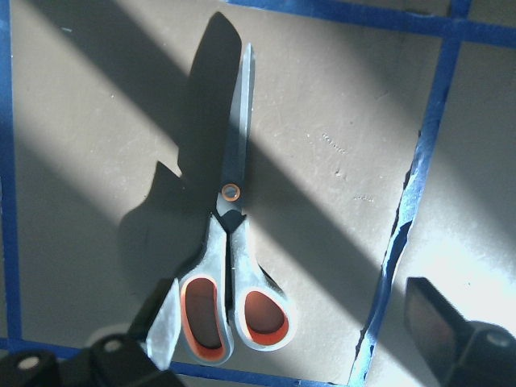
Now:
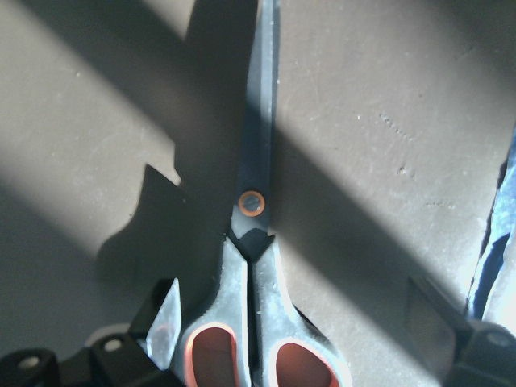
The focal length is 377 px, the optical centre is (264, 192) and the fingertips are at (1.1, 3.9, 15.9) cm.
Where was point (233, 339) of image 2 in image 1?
[214, 287]
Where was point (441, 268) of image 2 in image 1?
[364, 243]
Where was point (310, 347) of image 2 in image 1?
[269, 294]
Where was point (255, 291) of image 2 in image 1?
[231, 253]
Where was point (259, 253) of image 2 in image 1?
[235, 227]
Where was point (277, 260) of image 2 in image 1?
[248, 232]
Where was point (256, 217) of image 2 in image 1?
[234, 201]
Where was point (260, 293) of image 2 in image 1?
[235, 255]
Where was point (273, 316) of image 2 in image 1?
[243, 271]
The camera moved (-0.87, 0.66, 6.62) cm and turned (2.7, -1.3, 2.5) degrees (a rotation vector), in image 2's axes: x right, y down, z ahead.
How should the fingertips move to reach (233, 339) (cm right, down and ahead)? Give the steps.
Same point in image 1: (214, 287)
Lens distortion: small
Corrected for the turn = (214, 287) rotated by (-2.7, 1.3, -2.5) degrees = (227, 308)
Disparity in y = 308 − 339 = -31 px
Pixels from centre = 308 − 192 = 116 px
Depth = (focal length × move down − pixels from centre × move ahead) / disparity = (377 × 0.66 − 116 × 6.62) / (-31) = (248.82 − 767.92) / (-31) = -519.1 / (-31) = 16.7 cm
Right of the camera = (x − centre x) × depth / focal length = (233 − 264) × 16.7 / 377 = -1.4 cm
Down from the camera = (y − centre y) × depth / focal length = (339 − 192) × 16.7 / 377 = 6.5 cm
From the fingertips = (right, down, depth) − fingertips = (-1.4, 6.5, 16.7) − (1.1, 3.9, 15.9) = (-2.5, 2.6, 0.8) cm
Between the fingers? no
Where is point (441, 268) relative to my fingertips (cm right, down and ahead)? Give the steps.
Same point in image 1: (364, 243)
Lens distortion: small
Corrected for the turn = (364, 243) rotated by (-2.7, 1.3, -2.5) degrees = (377, 257)
Disparity in x = 377 − 441 = -64 px
Pixels from centre = 377 − 264 = 113 px
Depth = (focal length × move right − pixels from centre × move ahead) / disparity = (377 × (-0.87) − 113 × 6.62) / (-64) = (-327.99 − 748.06) / (-64) = -1076.05 / (-64) = 16.8 cm
Right of the camera = (x − centre x) × depth / focal length = (441 − 264) × 16.8 / 377 = 7.9 cm
Down from the camera = (y − centre y) × depth / focal length = (268 − 192) × 16.8 / 377 = 3.4 cm
From the fingertips = (right, down, depth) − fingertips = (7.9, 3.4, 16.8) − (1.1, 3.9, 15.9) = (6.8, -0.5, 0.9) cm
Between the fingers? no
